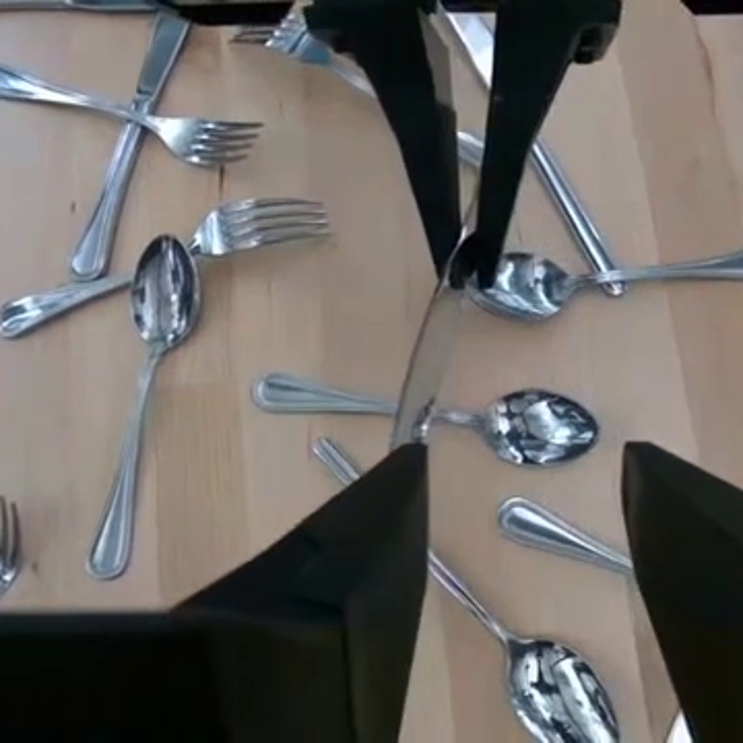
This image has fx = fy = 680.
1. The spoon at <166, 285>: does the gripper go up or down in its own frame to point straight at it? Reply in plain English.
In the tool frame, pointing straight at the spoon at <166, 285> requires the gripper to move down.
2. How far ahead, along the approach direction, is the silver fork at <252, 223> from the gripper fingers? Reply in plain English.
27.4 cm in the pointing direction.
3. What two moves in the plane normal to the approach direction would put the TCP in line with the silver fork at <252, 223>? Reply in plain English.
Adjust 12.6 cm to the left and 0.0 cm up.
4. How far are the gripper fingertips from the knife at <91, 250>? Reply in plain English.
That's about 35.5 cm.
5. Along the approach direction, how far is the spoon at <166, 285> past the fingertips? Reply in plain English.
25.2 cm in the pointing direction.
